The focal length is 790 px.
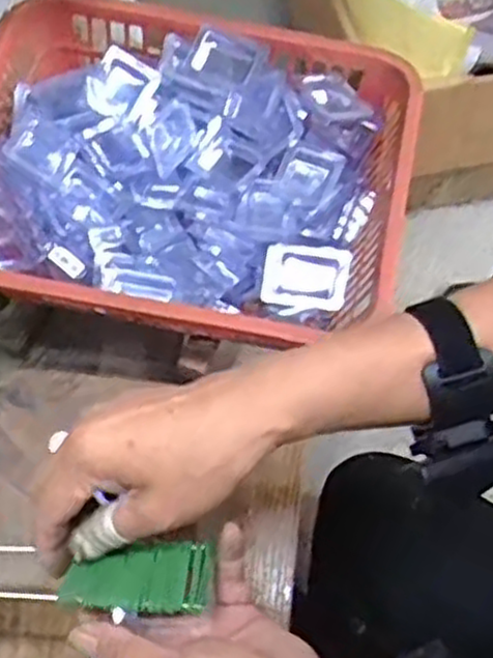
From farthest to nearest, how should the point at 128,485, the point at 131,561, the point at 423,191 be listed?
the point at 423,191
the point at 131,561
the point at 128,485

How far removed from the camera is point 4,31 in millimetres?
917

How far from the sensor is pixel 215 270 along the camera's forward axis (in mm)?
927

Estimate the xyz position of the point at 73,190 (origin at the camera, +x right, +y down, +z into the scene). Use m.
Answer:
(-0.200, -0.159, 0.915)

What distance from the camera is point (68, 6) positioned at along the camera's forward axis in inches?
37.75

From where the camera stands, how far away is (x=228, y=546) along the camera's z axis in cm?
38.5

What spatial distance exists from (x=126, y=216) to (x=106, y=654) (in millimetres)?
629

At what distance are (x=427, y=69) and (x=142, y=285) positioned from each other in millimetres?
497

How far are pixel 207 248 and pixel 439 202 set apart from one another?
0.563 m

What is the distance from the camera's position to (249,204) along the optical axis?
3.053 ft

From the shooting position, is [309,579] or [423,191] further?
[423,191]

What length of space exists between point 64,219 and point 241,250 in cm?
20.6

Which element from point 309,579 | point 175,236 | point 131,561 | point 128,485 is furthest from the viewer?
point 175,236

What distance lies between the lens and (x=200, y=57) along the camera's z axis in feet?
3.139

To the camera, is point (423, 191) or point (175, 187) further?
point (423, 191)

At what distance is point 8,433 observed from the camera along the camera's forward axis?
0.606 metres

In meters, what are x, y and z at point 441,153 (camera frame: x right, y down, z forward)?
(0.285, -0.255, 1.157)

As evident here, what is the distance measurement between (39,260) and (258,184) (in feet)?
0.885

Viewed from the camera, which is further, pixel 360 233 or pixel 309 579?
pixel 360 233

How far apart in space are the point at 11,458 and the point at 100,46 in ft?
1.963

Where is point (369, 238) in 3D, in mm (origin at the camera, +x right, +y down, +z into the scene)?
(139, -102, 895)

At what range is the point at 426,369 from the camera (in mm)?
372

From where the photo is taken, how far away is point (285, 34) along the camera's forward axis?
937 mm
